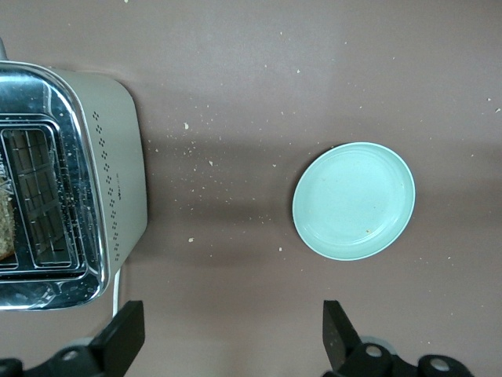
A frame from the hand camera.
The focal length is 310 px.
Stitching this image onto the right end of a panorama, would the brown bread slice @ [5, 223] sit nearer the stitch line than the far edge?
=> yes
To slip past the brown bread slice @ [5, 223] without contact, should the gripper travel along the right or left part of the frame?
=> right
